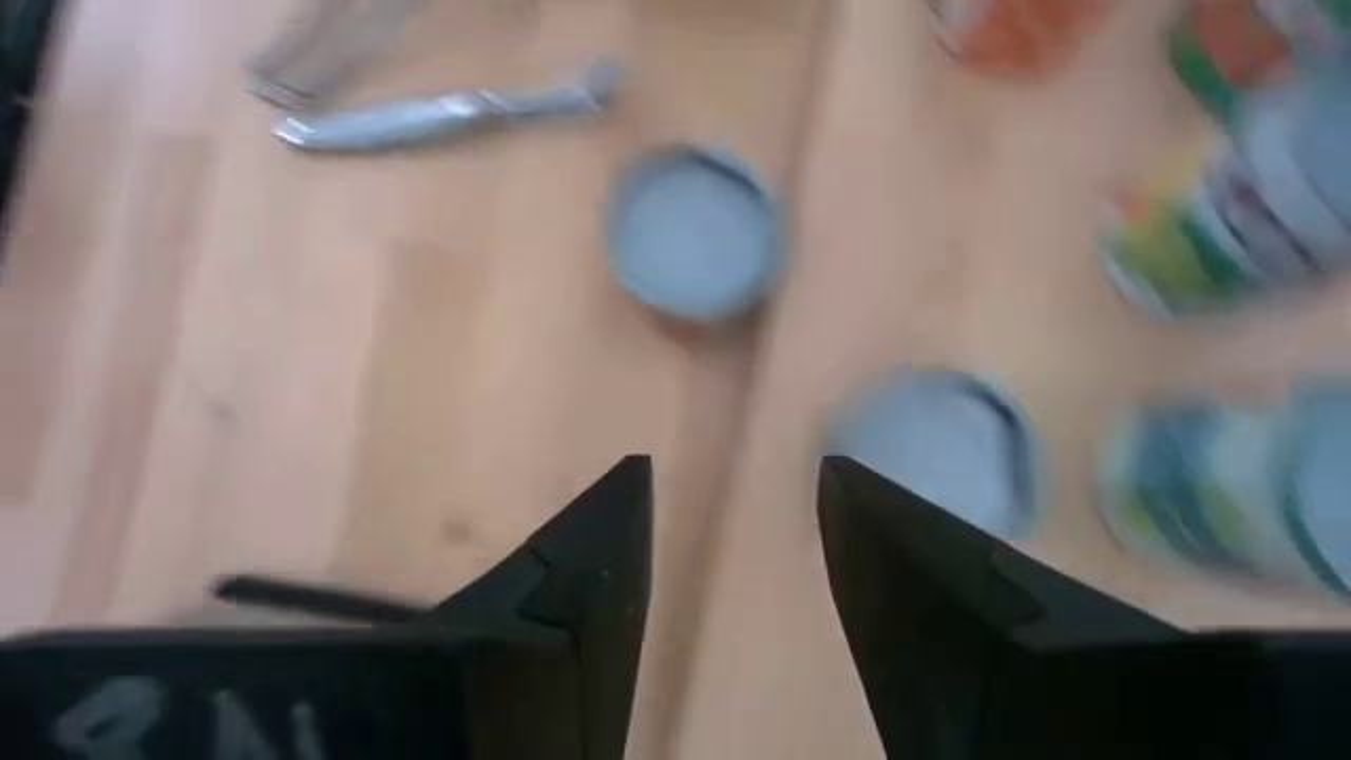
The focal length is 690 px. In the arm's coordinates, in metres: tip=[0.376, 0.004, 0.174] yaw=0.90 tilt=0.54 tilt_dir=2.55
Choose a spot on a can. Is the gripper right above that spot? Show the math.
Can: pixel (1010, 39)
Where the gripper would land: (719, 502)
Gap right in the image ≈ 0.103 m
Gap up in the image ≈ 0.161 m
Image right, in the arm's axes = (cos(yaw), sin(yaw)) = (cos(0.90), sin(0.90)) = (0.622, 0.783)
Image up, in the arm's axes = (-sin(yaw), cos(yaw)) = (-0.783, 0.622)
Move = gap right × image right + gap up × image up = 0.103 × (0.622, 0.783) + 0.161 × (-0.783, 0.622) = (-0.062, 0.181) m
Goal = tip + move = (0.376, 0.004) + (-0.062, 0.181) = (0.314, 0.185) m
Length of the move = √((-0.062)² + 0.181²) = 0.191 m
Lined up (within 0.02 m)? 0.191 ≥ 0.02, so no
